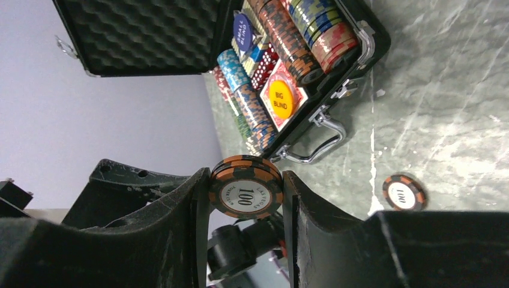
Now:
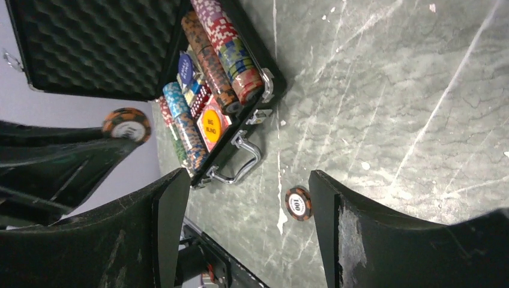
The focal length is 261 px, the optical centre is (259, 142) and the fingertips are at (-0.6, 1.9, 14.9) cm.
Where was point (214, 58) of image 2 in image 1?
[281, 15]
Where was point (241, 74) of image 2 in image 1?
[325, 33]
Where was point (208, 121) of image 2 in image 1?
[276, 94]
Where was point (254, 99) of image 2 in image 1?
[344, 65]
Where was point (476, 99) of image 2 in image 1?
out of view
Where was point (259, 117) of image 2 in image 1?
[349, 88]
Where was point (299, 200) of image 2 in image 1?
[406, 191]
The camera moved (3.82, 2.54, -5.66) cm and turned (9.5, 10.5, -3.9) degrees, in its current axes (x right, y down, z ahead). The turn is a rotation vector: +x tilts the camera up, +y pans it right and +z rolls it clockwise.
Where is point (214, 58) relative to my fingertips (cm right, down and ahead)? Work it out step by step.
In image 1: (281, 15)
Lens distortion: small
Without the rotation = (281, 15) rotated by (-9.5, -10.5, 3.9) degrees = (240, 65)
Disparity in x = 240 - 214 = 26 px
Pixels from centre = 240 - 259 = -19 px
Depth = (focal length * move right - pixels from centre * move ahead) / disparity = (261 * 3.82 - (-19) * (-5.66)) / 26 = (997.02 - 107.54) / 26 = 889.48 / 26 = 34.2 cm
Right of the camera = (x - centre x) * depth / focal length = (214 - 259) * 34.2 / 261 = -5.9 cm
Down from the camera = (y - centre y) * depth / focal length = (58 - 142) * 34.2 / 261 = -11.0 cm
From the fingertips = (right, down, depth) - fingertips = (-5.9, -11.0, 34.2) - (-0.6, 1.9, 14.9) = (-5.3, -12.9, 19.3) cm
Between the fingers? no
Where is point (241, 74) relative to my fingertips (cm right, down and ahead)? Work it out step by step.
In image 1: (325, 33)
Lens distortion: small
Without the rotation = (325, 33) rotated by (-9.5, -10.5, 3.9) degrees = (279, 86)
Disparity in x = 279 - 241 = 38 px
Pixels from centre = 279 - 259 = 20 px
Depth = (focal length * move right - pixels from centre * move ahead) / disparity = (261 * 3.82 - 20 * (-5.66)) / 38 = (997.02 - (-113.2)) / 38 = 1110.22 / 38 = 29.2 cm
Right of the camera = (x - centre x) * depth / focal length = (241 - 259) * 29.2 / 261 = -2.0 cm
Down from the camera = (y - centre y) * depth / focal length = (74 - 142) * 29.2 / 261 = -7.6 cm
From the fingertips = (right, down, depth) - fingertips = (-2.0, -7.6, 29.2) - (-0.6, 1.9, 14.9) = (-1.4, -9.5, 14.3) cm
Between the fingers? no
